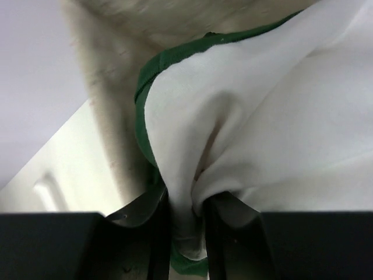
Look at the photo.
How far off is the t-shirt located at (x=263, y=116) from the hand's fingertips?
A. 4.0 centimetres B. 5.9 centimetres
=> B. 5.9 centimetres
